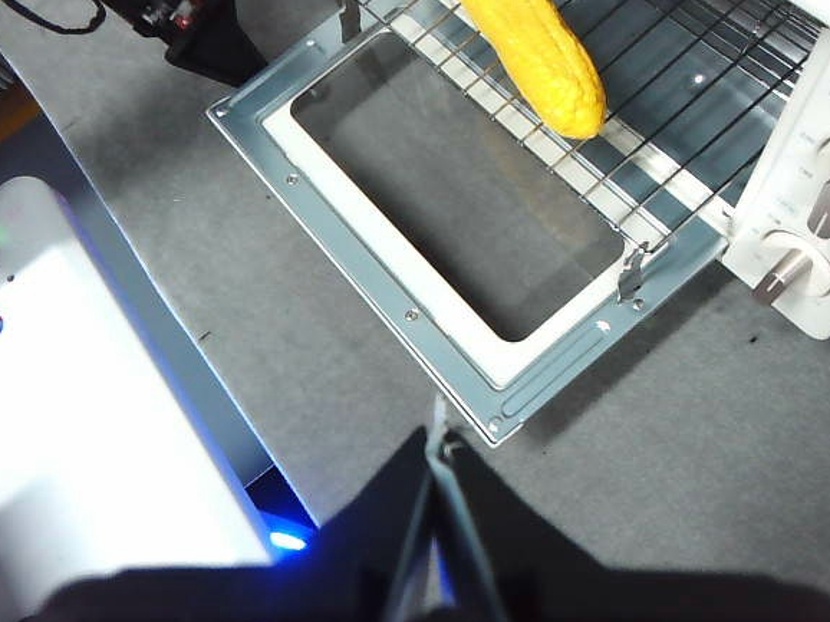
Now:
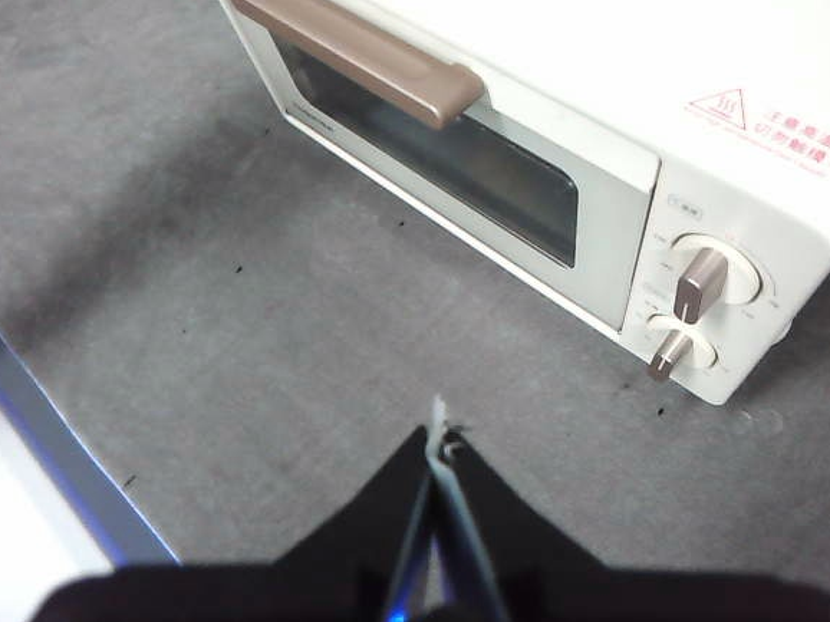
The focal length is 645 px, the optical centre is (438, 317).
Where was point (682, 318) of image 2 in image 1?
[816, 230]
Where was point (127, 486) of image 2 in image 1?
[201, 340]
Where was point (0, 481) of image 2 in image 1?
[83, 320]
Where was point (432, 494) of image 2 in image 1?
on the gripper
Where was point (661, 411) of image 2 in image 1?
[753, 339]
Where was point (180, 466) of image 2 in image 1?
[253, 328]
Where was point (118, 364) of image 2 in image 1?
[201, 221]
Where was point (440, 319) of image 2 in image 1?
[528, 215]
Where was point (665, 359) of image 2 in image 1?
[779, 279]
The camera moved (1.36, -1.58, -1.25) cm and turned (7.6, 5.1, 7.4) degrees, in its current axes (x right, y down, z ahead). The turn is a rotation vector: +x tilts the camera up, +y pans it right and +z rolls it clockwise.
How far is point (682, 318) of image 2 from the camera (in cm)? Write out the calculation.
Match in image 1: (816, 230)
Lens distortion: small
Without the rotation = (816, 230) rotated by (-7.6, -5.1, -7.4) degrees = (730, 276)
Parallax in x = 730 - 682 = 48 px
Pixels from centre = 730 - 438 = 292 px
Depth = (focal length * move right - pixels from centre * move ahead) / parallax = (645 * 1.36 - 292 * (-1.25)) / 48 = (877.2 - (-365)) / 48 = 1242.2 / 48 = 25.9 cm
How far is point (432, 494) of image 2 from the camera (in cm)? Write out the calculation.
Match in image 1: it moves with the camera, so can't triangulate
Depth by eye ~ 11.3 cm
